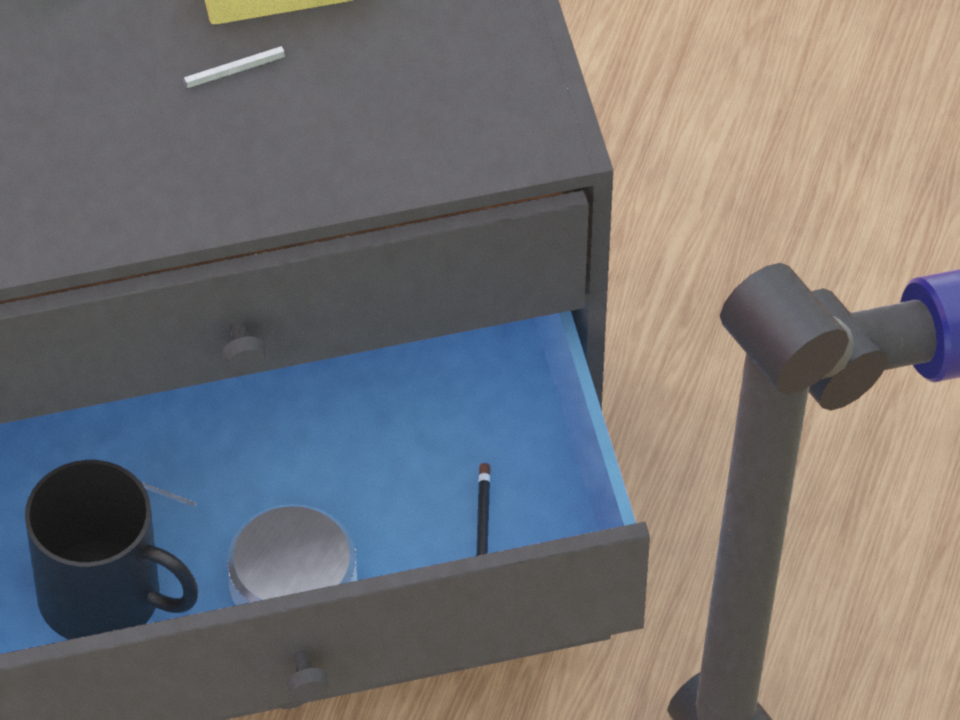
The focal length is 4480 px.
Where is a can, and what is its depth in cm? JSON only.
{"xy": [289, 554], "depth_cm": 295.5}
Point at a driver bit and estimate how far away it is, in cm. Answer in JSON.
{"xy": [234, 67], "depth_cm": 288.5}
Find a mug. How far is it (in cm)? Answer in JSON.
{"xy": [98, 551], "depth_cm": 299.2}
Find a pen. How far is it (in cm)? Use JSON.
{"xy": [483, 509], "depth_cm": 300.8}
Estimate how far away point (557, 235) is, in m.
2.873
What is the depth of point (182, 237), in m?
2.818
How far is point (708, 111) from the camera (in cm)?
355.9
